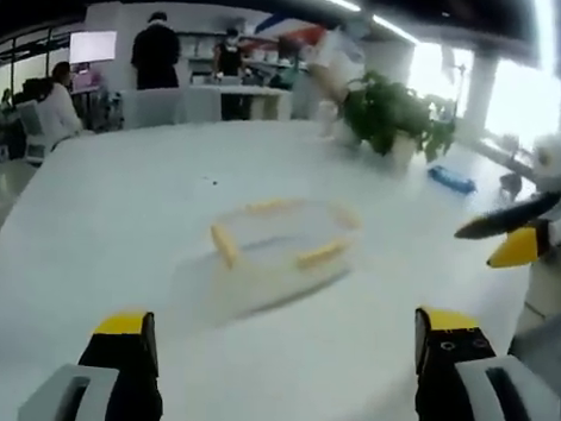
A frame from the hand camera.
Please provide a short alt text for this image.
Robot gripper view of a white table indoors

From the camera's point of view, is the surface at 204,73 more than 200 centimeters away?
Yes.

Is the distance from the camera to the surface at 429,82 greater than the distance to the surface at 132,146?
Yes.

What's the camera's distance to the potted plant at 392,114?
The camera is 65.8 centimeters from the potted plant at 392,114.

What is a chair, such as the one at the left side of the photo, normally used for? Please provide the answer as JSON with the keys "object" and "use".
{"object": "chair", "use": "sitting on"}

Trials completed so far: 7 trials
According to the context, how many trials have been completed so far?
7 trials

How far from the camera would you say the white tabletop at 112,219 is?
It's roughly 36.7 centimeters from the lens.

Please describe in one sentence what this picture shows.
The picture shows a translucent container with yellow pieces around its rim on a white table, with black and yellow gripper parts in the foreground and a leafy plant and several people in the room beyond.

